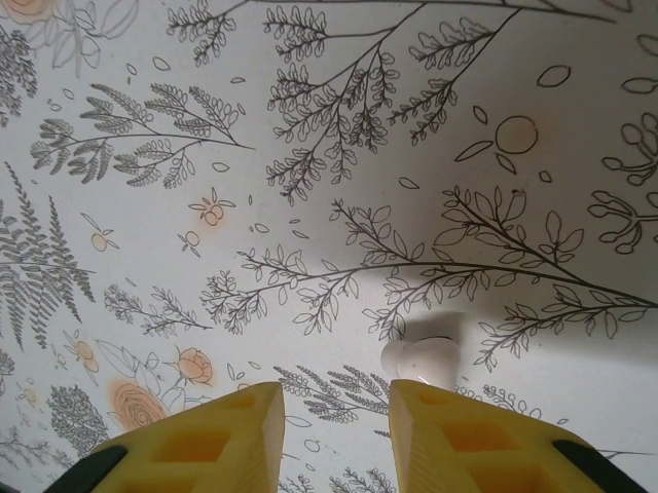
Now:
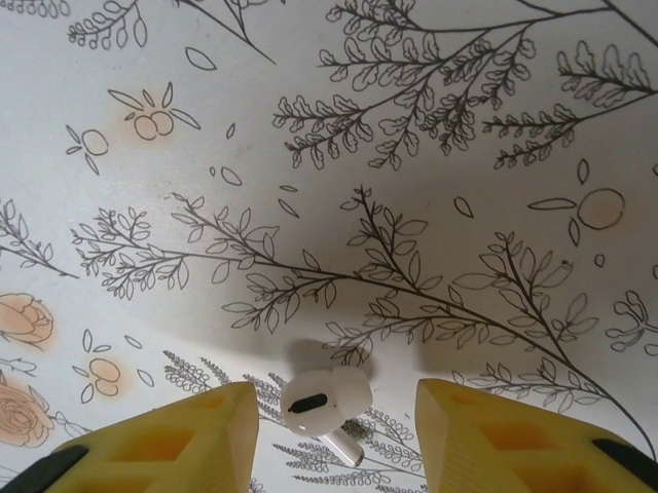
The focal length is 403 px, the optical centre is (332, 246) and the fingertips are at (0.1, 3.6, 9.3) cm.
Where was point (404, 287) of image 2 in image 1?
[400, 262]
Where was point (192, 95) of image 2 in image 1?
[224, 188]
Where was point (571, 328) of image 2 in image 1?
[561, 247]
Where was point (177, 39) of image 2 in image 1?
[206, 162]
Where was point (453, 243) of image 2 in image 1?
[417, 213]
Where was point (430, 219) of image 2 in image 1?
[390, 202]
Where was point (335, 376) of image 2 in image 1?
[393, 353]
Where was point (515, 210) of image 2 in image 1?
[447, 167]
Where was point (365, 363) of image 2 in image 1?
[405, 335]
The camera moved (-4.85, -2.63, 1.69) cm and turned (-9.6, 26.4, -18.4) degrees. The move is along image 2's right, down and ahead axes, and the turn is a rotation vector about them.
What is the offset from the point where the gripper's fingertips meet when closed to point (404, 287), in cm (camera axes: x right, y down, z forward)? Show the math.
Same point in image 1: (400, 262)
Lens distortion: small
With the camera's turn undone = (400, 262) rotated by (9.6, -26.4, 18.4) degrees = (215, 184)
Disparity in x = 215 - 404 = -189 px
Pixels from centre = 215 - 332 = -117 px
Depth = (focal length × move right - pixels from centre × move ahead) / disparity = (403 × (-4.85) - (-117) × 1.69) / (-189) = (-1954.55 - (-197.73)) / (-189) = -1756.82 / (-189) = 9.3 cm
Right of the camera = (x - centre x) × depth / focal length = (404 - 332) × 9.3 / 403 = 1.7 cm
Down from the camera = (y - centre y) × depth / focal length = (287 - 246) × 9.3 / 403 = 0.9 cm
From the fingertips = (right, down, depth) - fingertips = (1.7, 0.9, 9.3) - (0.1, 3.6, 9.3) = (1.6, -2.7, 0.0) cm
Would the fingertips close on that exact spot? no
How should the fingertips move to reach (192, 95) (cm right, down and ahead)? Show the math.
Same point in image 1: (224, 188)
Lens distortion: small
With the camera's turn undone = (224, 188) rotated by (9.6, -26.4, 18.4) degrees = (16, 11)
Disparity in x = 16 - 192 = -176 px
Pixels from centre = 16 - 332 = -316 px
Depth = (focal length × move right - pixels from centre × move ahead) / disparity = (403 × (-4.85) - (-316) × 1.69) / (-176) = (-1954.55 - (-534.04)) / (-176) = -1420.51 / (-176) = 8.1 cm
Right of the camera = (x - centre x) × depth / focal length = (192 - 332) × 8.1 / 403 = -2.8 cm
Down from the camera = (y - centre y) × depth / focal length = (95 - 246) × 8.1 / 403 = -3.0 cm
From the fingertips = (right, down, depth) - fingertips = (-2.8, -3.0, 8.1) - (0.1, 3.6, 9.3) = (-2.9, -6.6, -1.2) cm
Would the fingertips close on that exact spot? no
